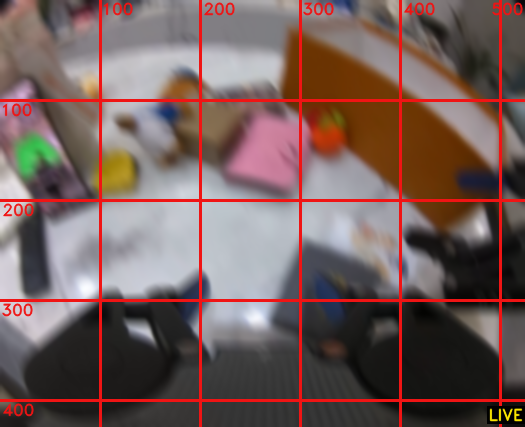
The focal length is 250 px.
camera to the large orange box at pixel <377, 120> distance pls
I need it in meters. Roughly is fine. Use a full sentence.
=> From the viewpoint of this photo, the large orange box at pixel <377, 120> is 0.23 metres away.
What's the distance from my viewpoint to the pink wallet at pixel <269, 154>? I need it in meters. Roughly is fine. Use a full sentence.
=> The z-distance from the camera to the pink wallet at pixel <269, 154> is 0.25 metres.
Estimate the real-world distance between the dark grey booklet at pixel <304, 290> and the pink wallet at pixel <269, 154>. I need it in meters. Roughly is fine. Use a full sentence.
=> Measured in 3D, the distance from the dark grey booklet at pixel <304, 290> to the pink wallet at pixel <269, 154> is 0.14 metres.
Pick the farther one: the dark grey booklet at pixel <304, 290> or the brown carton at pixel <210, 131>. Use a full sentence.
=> Between the dark grey booklet at pixel <304, 290> and the brown carton at pixel <210, 131>, the object deeper in the scene is the brown carton.
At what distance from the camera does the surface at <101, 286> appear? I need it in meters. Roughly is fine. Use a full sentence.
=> The estimated depth of the surface at <101, 286> from the camera is 0.20 metres.
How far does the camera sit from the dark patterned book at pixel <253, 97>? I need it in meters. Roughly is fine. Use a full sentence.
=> The dark patterned book at pixel <253, 97> sits 0.29 metres from the camera.
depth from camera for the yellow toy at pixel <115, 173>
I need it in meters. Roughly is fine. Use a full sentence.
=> Along the camera's viewing axis, the yellow toy at pixel <115, 173> is 0.23 metres out.
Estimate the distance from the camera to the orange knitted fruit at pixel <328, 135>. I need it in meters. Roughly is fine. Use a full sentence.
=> The camera's distance to the orange knitted fruit at pixel <328, 135> comes out to 0.25 metres.
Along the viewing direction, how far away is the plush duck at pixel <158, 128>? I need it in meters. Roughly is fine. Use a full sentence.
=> The scene depth at the plush duck at pixel <158, 128> is 0.22 metres.
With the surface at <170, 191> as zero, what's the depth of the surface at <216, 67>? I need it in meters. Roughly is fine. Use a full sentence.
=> Along the optical axis, the surface at <216, 67> is offset behind the surface at <170, 191> by 0.12 metres.
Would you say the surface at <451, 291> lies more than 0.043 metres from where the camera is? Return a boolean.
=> True
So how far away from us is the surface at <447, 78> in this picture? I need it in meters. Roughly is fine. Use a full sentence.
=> From the viewpoint of this photo, the surface at <447, 78> is 0.26 metres away.
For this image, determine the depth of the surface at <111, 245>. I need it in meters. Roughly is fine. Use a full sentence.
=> The surface at <111, 245> has a depth from the camera of 0.21 metres.
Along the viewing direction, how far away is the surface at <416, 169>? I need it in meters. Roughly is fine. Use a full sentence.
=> The distance between the lens and the surface at <416, 169> is 0.23 metres.
